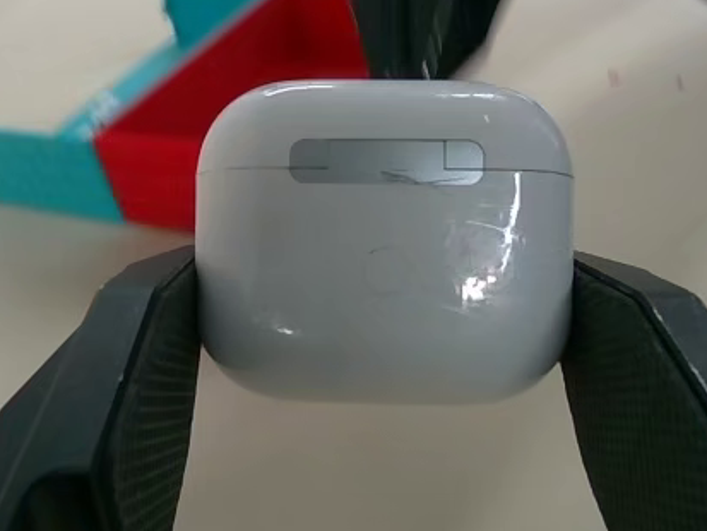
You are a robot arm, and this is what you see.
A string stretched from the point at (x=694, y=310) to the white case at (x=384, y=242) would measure 3.6 cm.
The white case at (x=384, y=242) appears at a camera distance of 8.7 cm.
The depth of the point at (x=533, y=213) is 8.9 cm.
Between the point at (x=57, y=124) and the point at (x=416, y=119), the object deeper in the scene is the point at (x=57, y=124).
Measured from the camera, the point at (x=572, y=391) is 9.6 cm away.
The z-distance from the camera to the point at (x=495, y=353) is 8.8 cm.
